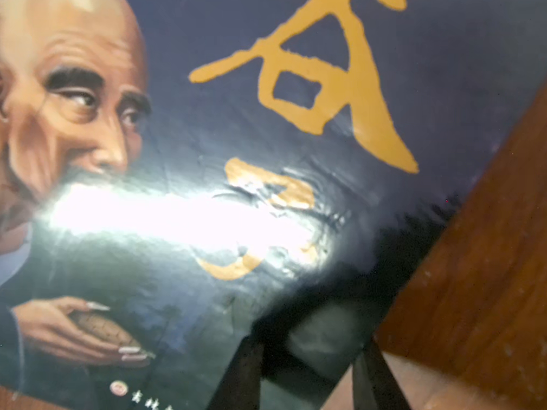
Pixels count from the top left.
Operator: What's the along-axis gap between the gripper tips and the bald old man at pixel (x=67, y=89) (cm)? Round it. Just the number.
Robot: 2
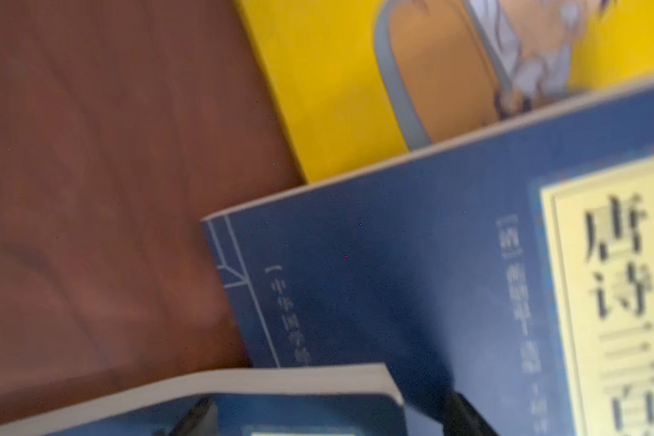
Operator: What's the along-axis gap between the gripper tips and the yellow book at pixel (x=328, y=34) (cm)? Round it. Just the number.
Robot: 4
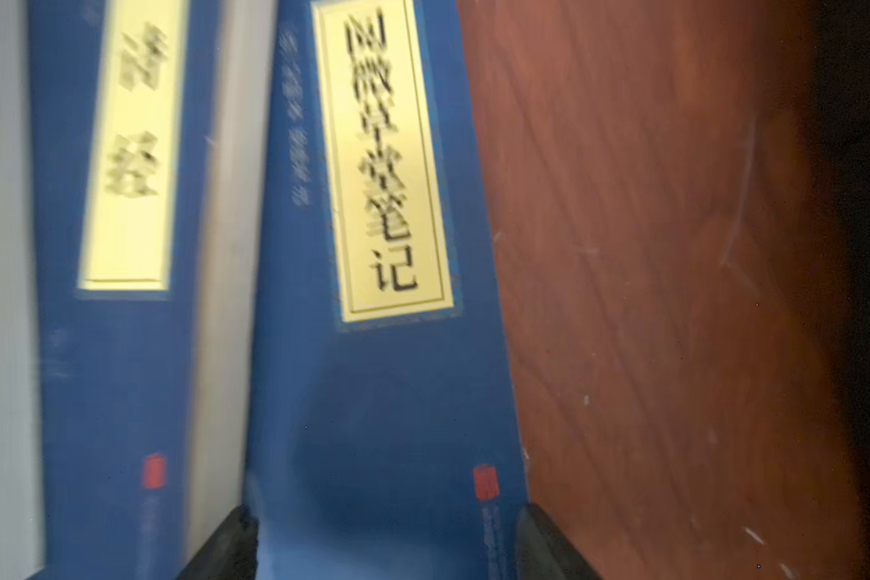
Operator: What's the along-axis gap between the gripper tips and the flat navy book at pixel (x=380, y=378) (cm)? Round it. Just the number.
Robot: 3
